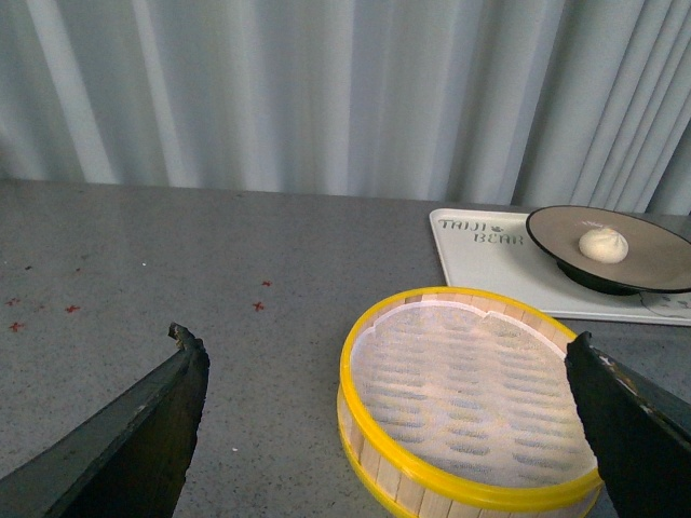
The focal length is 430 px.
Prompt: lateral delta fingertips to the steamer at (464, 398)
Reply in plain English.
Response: Seen from the wrist camera, the steamer at (464, 398) is offset from the fingertips by 9.3 centimeters to the right.

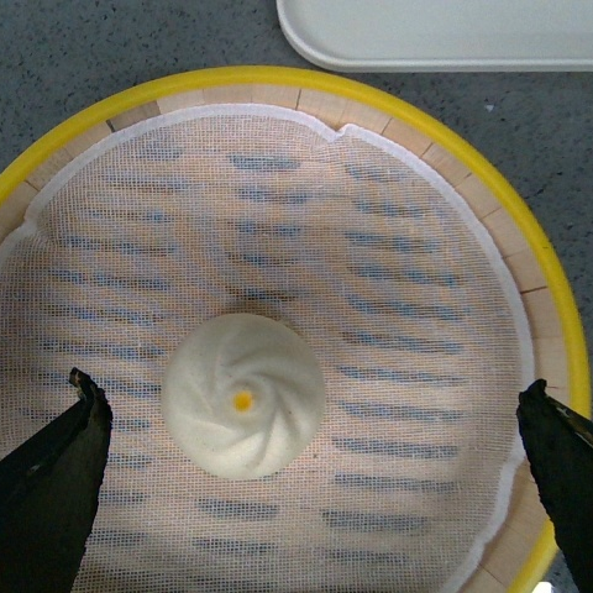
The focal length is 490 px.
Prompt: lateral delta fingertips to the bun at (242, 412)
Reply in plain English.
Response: Seen from the wrist camera, the bun at (242, 412) is offset from the fingertips by 1.7 centimeters to the left.

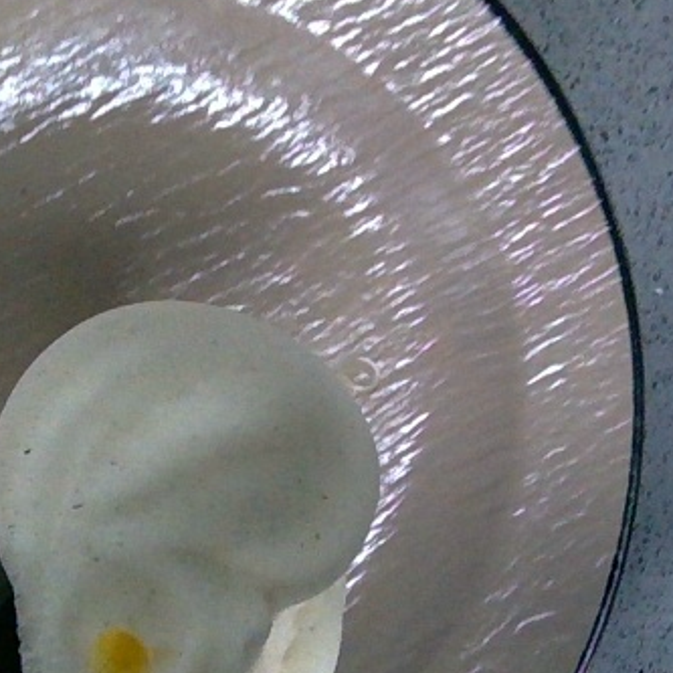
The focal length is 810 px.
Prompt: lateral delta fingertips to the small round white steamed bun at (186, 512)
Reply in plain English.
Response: Seen from the wrist camera, the small round white steamed bun at (186, 512) is offset from the fingertips by 2.4 centimeters to the left.

